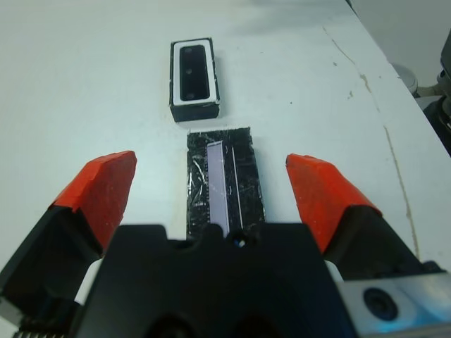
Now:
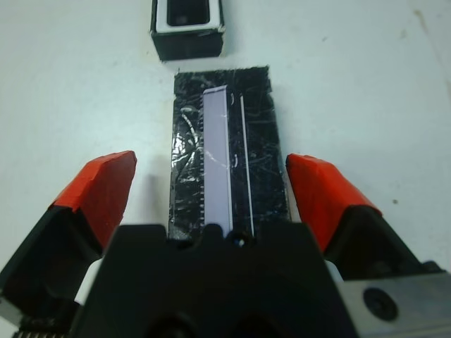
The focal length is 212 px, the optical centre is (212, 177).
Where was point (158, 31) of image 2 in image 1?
[174, 104]
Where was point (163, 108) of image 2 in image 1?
[177, 156]
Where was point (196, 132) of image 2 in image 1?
[203, 172]
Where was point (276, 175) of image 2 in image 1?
[257, 199]
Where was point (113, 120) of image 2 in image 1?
[141, 165]
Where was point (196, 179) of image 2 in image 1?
[204, 204]
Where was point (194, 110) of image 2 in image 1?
[201, 157]
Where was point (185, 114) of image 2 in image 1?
[195, 160]
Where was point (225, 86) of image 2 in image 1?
[221, 141]
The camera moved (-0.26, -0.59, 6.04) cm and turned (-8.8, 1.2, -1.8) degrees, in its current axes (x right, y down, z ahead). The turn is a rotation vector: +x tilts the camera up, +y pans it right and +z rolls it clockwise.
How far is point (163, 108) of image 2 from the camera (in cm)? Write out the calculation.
In image 1: (177, 156)
Lens distortion: small
Corrected for the turn = (177, 156) rotated by (8.8, -1.2, 1.8) degrees = (173, 121)
Shift in y = 121 - 108 = 13 px
Pixels from centre = 121 - 177 = -56 px
Depth = (focal length × move down - pixels from centre × move ahead) / shift = (212 × (-0.59) - (-56) × 6.04) / 13 = (-125.08 - (-338.24)) / 13 = 213.16 / 13 = 16.4 cm
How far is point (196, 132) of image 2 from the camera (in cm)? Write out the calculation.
In image 1: (203, 172)
Lens distortion: small
Corrected for the turn = (203, 172) rotated by (8.8, -1.2, 1.8) degrees = (199, 139)
Shift in y = 139 - 132 = 7 px, too small to triangulate
Depth ≈ 12.7 cm
